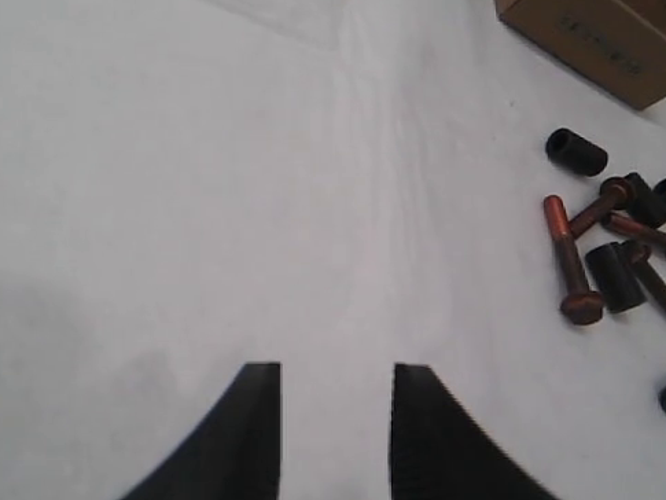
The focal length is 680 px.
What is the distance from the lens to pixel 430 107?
33.3 cm

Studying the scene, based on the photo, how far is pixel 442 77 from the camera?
0.353 metres

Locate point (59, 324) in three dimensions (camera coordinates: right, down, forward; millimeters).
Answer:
(-73, 20, 182)

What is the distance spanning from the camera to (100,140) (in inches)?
8.51

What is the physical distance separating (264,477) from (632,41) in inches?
16.74

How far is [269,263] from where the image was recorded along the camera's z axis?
9.14 inches

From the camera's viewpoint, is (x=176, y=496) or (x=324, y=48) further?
(x=324, y=48)

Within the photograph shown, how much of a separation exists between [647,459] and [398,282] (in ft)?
0.475

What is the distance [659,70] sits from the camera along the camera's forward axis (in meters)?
0.453

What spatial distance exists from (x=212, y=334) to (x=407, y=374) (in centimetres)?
10.7

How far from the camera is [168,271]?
20.8cm

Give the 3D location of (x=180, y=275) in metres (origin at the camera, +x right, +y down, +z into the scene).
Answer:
(-0.047, 0.008, 0.210)

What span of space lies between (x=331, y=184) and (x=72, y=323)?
0.387 feet

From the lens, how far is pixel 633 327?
35.0cm

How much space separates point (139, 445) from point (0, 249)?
0.064 m

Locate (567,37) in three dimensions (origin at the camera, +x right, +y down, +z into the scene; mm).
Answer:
(149, -135, 431)

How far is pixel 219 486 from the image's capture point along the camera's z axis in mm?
78

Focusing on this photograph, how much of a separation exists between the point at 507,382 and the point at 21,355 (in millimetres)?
183

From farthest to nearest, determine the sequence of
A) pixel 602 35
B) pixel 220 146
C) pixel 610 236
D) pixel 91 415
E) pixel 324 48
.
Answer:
pixel 602 35 > pixel 610 236 > pixel 324 48 > pixel 220 146 > pixel 91 415

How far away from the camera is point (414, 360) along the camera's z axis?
0.822ft

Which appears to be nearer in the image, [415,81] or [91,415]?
[91,415]

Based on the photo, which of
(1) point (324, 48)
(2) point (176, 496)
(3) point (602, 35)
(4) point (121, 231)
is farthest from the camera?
(3) point (602, 35)

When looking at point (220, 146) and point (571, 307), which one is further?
point (571, 307)
